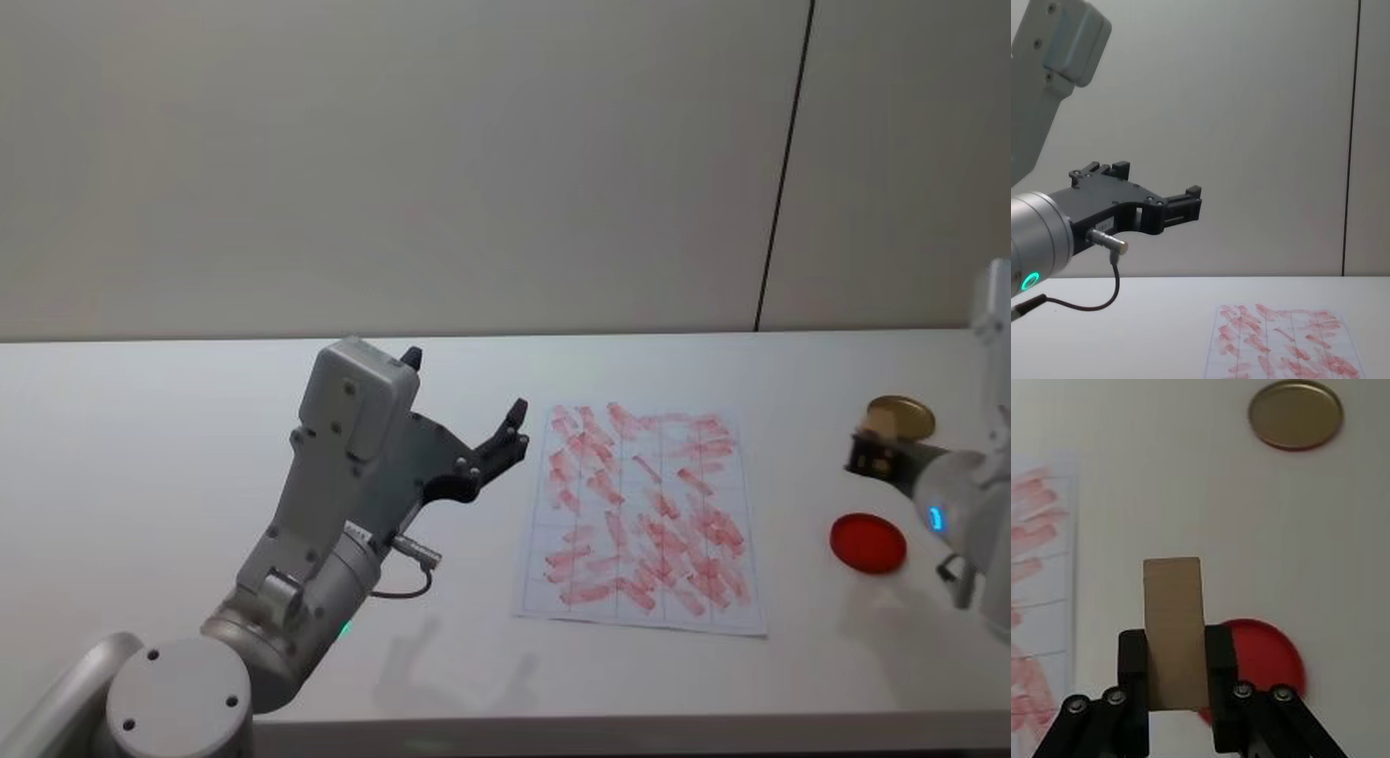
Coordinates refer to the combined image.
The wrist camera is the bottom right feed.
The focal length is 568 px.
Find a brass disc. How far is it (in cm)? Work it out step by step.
Location: (1297, 415)
Endpoints: (1248, 415), (1344, 415)
Apparent size = 1344 - 1248 = 96 px
True size: about 6.7 cm
Depth = focal length * true size / apparent size = 568 * 6.7 / 96 = 39.6 cm
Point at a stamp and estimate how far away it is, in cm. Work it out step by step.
Location: (1175, 627)
Endpoints: (1170, 559), (1179, 709)
Apparent size = sqrt((1179 - 1170)^2 + (709 - 559)^2) = 150 px
True size: about 4.4 cm
Depth = focal length * true size / apparent size = 568 * 4.4 / 150 = 16.7 cm
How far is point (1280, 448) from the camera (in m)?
0.391
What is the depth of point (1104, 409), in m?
0.439
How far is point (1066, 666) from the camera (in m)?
0.329
